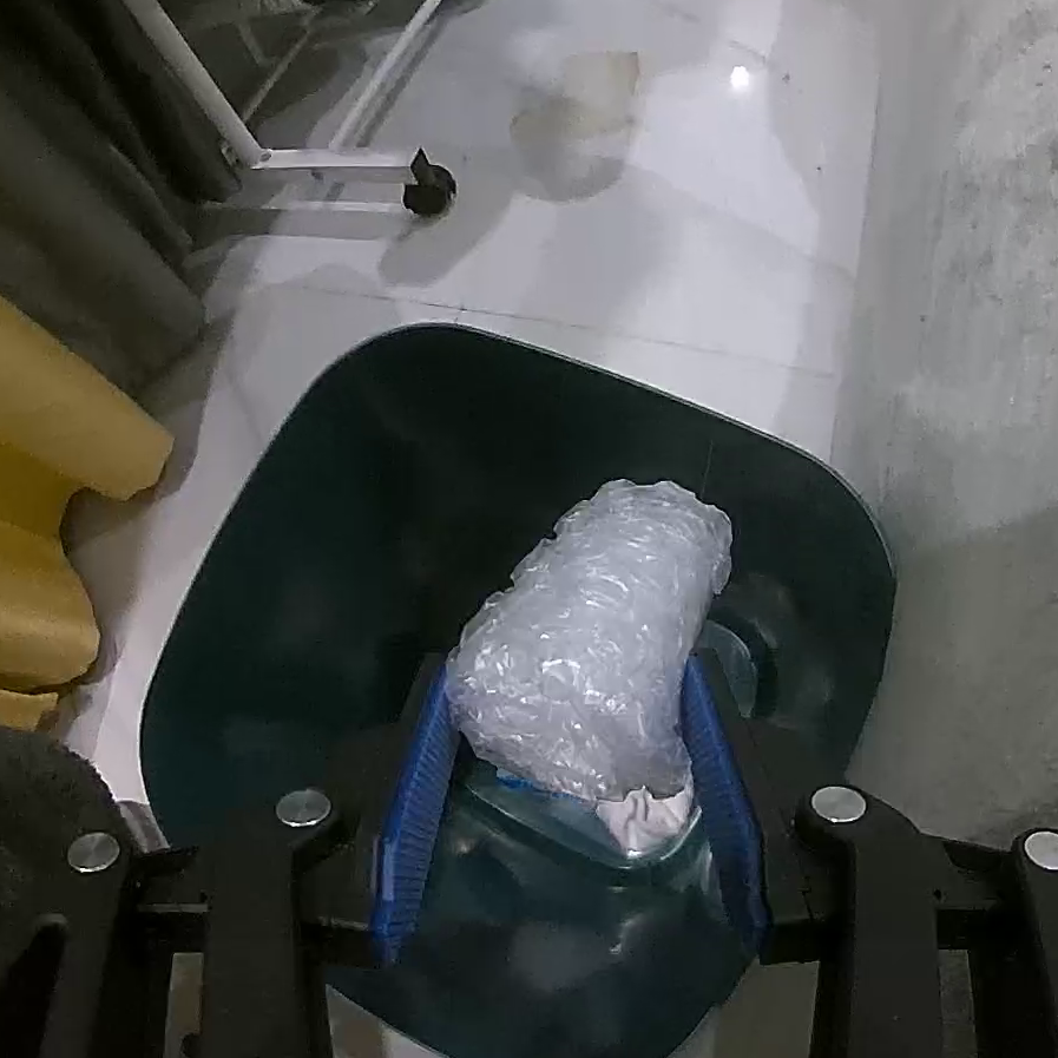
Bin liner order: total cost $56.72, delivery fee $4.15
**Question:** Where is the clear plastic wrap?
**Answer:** It is between the blue gripper pads, over the open dark bin.

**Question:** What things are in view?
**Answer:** There is a dark bin, a wad of clear plastic wrap, a small crumpled white wad, a white metal frame with a black caster, and a yellow object.

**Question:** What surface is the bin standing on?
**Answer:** Floor

**Question:** Which of the bubble-wrap wad located at (605, 629) and the dark teal bin located at (289, 580) is at the front, depth-wise?
**Answer:** the bubble-wrap wad

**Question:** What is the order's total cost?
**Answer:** The total cost is $56.72.

**Question:** Looking at the picture, what's the actual width of the bubble-wrap wad located at (605, 629)? [metres] Roughly is fine.
**Answer:** 0.04 m

